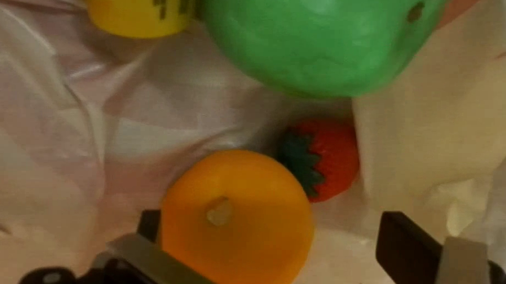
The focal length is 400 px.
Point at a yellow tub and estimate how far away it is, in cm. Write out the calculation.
Location: (141, 1)
Edges: (85, 3), (195, 3)
Apparent size = 195 - 85 = 110 px
Actual size: about 3.5 cm
Depth = focal length * actual size / apparent size = 400 * 3.5 / 110 = 12.7 cm
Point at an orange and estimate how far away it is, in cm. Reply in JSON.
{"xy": [237, 232], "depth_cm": 17.9}
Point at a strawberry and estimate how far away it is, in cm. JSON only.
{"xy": [334, 157], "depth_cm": 19.4}
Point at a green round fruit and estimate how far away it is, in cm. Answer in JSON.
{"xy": [326, 23], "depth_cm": 11.3}
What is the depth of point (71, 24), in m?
0.15
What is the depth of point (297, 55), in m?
0.12
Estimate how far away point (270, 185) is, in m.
0.18
